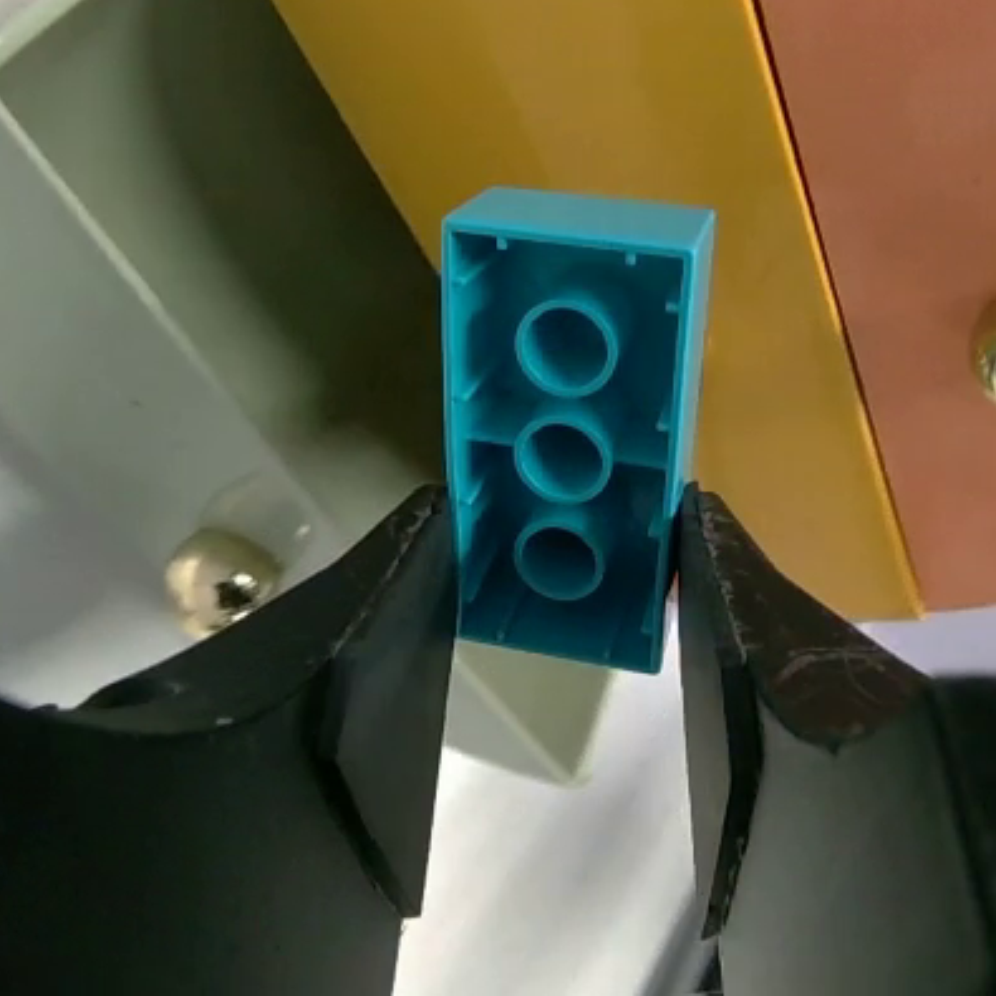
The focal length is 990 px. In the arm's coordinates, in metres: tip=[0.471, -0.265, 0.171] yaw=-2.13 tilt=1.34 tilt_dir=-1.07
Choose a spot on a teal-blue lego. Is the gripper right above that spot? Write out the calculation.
Teal-blue lego: at (576, 296)
Where the gripper would land: (568, 511)
Error right in the picture ≈ -0.026 m
Error up in the picture ≈ 0.026 m
Picture right, in the arm's axes = (cos(yaw), sin(yaw)) = (cos(-2.13), sin(-2.13)) = (-0.531, -0.848)
Picture up, in the arm's axes = (-sin(yaw), cos(yaw)) = (0.848, -0.531)
Move = error right × picture right + error up × picture up = -0.026 × (-0.531, -0.848) + 0.026 × (0.848, -0.531) = (0.036, 0.008) m
Goal = tip + move = (0.471, -0.265) + (0.036, 0.008) = (0.507, -0.257) m
Length of the move = √(0.036² + 0.008²) = 0.037 m
Lined up (within 0.02 m)? 0.037 ≥ 0.02, so no
